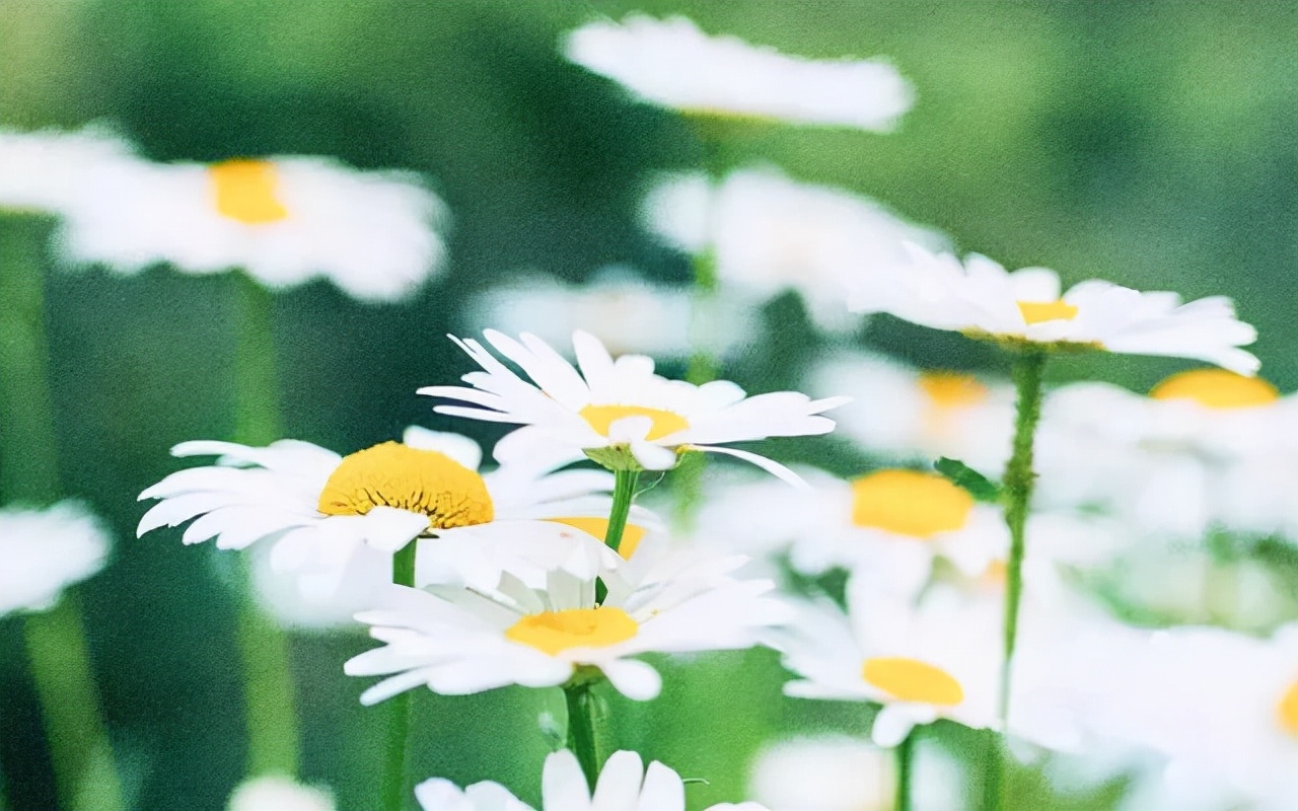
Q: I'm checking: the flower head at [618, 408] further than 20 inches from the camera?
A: No.
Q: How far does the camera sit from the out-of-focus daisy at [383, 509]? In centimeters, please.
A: 20.0 centimeters from the camera.
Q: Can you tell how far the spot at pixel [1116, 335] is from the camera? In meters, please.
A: Around 0.220 meters.
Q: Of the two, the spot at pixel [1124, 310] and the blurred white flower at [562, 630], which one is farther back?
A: It would be the spot at pixel [1124, 310].
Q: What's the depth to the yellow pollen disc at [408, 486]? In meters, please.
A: Somewhere near 0.209 meters.
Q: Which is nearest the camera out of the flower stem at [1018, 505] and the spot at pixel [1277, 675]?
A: It's the flower stem at [1018, 505].
